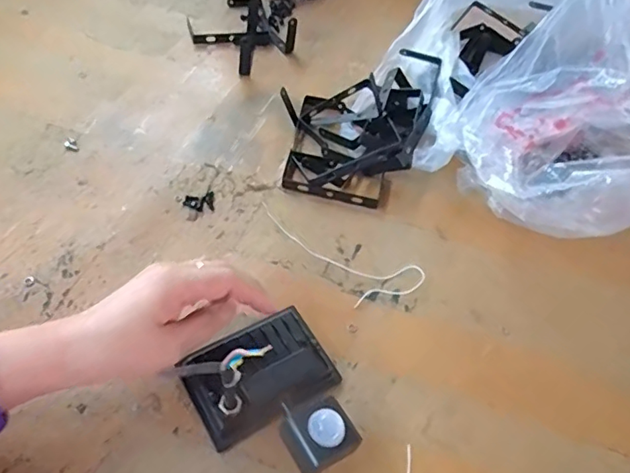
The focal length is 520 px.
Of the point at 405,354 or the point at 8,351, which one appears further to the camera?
the point at 405,354

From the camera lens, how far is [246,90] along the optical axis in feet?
2.092

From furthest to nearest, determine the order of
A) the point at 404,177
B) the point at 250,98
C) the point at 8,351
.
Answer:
1. the point at 250,98
2. the point at 404,177
3. the point at 8,351

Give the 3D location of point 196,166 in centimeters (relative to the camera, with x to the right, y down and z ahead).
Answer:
(-12.5, -7.3, 54.3)

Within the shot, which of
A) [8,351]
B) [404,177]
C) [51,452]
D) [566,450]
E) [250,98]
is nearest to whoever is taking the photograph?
[8,351]

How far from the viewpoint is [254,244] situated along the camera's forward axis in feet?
1.620

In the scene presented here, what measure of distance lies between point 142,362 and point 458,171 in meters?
0.390

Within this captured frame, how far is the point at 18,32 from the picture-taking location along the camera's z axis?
663 mm

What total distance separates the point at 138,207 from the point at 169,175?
0.048 meters

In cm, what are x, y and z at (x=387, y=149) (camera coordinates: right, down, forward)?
(7.3, -8.9, 53.8)

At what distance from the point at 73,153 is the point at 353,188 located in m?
0.296

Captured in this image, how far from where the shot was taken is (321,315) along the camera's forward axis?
454 millimetres

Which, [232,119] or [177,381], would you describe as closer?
[177,381]

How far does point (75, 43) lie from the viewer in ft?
2.180

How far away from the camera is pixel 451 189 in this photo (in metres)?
0.565

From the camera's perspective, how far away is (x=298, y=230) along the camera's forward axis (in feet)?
1.676

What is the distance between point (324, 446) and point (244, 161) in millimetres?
321

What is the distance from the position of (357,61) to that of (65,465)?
0.571 metres

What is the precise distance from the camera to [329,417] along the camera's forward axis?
0.338 meters

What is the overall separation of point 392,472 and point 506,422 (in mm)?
103

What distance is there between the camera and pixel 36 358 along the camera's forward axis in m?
0.298

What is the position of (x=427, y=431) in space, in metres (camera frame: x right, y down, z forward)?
(0.083, 0.144, 0.398)

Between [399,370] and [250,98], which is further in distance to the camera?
[250,98]
